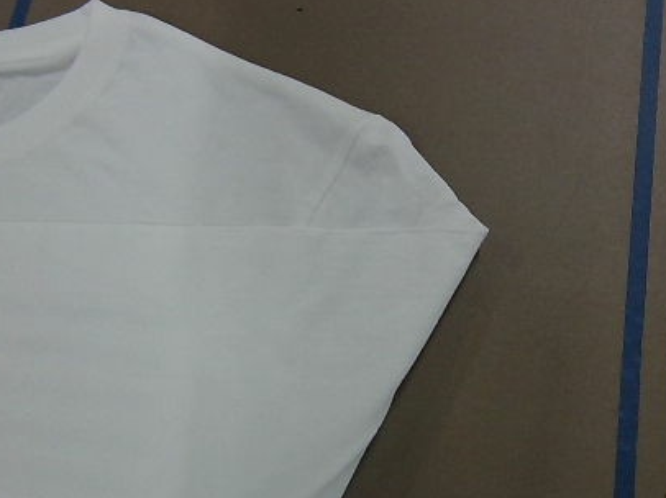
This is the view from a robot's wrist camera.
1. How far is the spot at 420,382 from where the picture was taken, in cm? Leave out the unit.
40.3
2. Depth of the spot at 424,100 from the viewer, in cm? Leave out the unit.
45.3
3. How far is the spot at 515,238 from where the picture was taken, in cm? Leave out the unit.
41.9
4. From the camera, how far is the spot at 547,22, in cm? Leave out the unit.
45.7
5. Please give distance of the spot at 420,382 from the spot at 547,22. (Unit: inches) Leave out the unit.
9.1
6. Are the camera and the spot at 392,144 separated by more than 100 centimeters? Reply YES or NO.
NO.
